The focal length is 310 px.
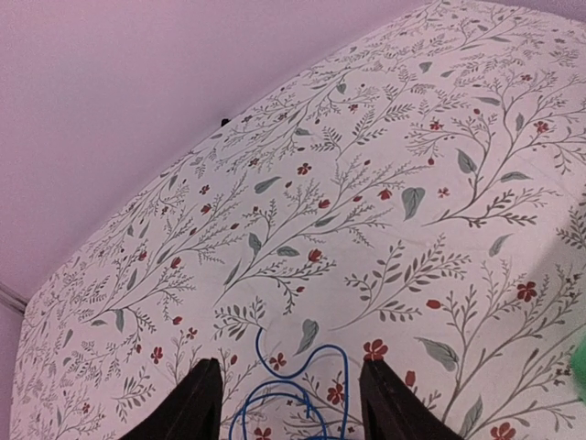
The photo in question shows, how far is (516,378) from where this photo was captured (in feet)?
0.413

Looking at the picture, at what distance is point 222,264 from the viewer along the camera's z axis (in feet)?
0.949

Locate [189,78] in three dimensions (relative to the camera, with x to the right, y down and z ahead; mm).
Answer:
(-163, -224, 458)

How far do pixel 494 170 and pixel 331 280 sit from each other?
16.0 centimetres

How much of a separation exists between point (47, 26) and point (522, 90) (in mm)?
632

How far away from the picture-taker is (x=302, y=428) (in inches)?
6.49

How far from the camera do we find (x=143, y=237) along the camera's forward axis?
394 mm

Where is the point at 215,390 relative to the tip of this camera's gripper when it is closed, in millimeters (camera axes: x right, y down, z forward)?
(-26, 8, 1)

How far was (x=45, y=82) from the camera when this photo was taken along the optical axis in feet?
1.165

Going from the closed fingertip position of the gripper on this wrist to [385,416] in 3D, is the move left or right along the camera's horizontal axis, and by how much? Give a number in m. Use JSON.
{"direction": "right", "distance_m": 0.026}

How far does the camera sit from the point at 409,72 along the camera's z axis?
0.352 metres

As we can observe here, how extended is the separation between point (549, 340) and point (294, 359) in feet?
0.543

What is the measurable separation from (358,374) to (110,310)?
1.008 ft

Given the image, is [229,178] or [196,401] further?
[229,178]

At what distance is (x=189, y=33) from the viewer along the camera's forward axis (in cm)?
41.6

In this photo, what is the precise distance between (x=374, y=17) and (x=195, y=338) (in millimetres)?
609

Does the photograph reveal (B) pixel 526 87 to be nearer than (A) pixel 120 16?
Yes

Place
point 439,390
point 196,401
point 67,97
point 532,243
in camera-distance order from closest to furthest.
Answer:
1. point 196,401
2. point 439,390
3. point 532,243
4. point 67,97

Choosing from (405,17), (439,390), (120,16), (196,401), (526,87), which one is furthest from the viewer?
(405,17)

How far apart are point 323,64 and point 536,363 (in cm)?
49.2

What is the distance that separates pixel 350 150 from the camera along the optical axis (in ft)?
1.012

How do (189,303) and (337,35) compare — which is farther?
(337,35)

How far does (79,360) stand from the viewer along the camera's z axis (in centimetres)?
29.9

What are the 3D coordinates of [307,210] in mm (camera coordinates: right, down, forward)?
(16, -5, 284)

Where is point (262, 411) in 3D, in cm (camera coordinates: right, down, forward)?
(-1.9, 13.2, 18.3)

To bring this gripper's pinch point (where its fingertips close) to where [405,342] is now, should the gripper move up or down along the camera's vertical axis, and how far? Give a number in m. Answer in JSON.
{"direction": "down", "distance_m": 0.026}

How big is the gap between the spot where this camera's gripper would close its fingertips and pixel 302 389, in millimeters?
107
